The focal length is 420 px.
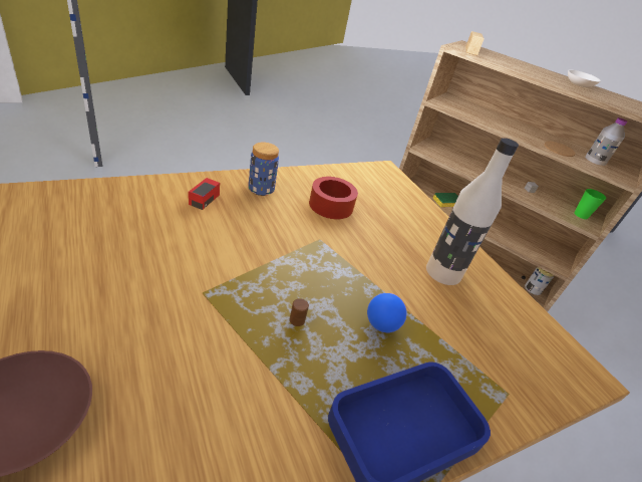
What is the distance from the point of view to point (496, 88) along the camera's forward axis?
1.61 meters

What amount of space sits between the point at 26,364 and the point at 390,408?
0.49m

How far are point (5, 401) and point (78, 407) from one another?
3.58 inches

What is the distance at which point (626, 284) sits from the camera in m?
2.31

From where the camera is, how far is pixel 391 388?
0.64m

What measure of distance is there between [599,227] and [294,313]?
131.2 centimetres

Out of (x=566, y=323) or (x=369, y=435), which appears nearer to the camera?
(x=369, y=435)

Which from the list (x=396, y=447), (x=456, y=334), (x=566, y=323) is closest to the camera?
(x=396, y=447)

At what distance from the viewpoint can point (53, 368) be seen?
549mm

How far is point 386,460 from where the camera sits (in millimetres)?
551

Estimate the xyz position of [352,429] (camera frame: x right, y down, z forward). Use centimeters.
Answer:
(4.3, 25.7, 57.5)

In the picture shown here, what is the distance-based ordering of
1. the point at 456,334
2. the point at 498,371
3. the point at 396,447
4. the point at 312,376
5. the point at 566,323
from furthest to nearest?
the point at 566,323
the point at 456,334
the point at 498,371
the point at 312,376
the point at 396,447

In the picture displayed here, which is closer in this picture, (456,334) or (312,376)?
(312,376)

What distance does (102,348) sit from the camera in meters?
0.60

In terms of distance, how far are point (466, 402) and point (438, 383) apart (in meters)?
0.06

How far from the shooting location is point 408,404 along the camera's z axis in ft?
2.04

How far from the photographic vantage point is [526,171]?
167.2 centimetres

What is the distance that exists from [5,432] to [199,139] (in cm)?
239.1

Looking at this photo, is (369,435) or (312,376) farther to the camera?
(312,376)

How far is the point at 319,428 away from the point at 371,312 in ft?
0.67

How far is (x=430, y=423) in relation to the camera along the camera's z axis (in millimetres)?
604

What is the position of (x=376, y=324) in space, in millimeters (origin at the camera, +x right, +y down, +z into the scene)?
(92, 138, 694)

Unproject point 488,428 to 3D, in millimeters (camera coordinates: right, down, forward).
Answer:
(232, 260, 584)
